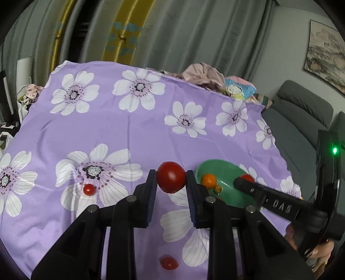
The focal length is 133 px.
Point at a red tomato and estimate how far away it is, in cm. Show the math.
Location: (171, 177)
Edges: (171, 161), (171, 194)
Size in pixels = 194 - 161 = 33 px
Actual size: about 3.0 cm
Distance from the camera = focal length * actual size / size in pixels = 133 * 3.0 / 33 = 12.1 cm
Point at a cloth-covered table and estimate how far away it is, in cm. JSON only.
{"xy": [107, 129], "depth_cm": 43.7}
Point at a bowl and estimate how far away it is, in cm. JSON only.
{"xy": [228, 172], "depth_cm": 37.5}
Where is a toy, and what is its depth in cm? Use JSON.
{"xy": [239, 88], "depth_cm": 68.8}
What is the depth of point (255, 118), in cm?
73.3
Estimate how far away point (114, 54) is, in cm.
74.2
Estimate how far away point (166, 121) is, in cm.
62.6
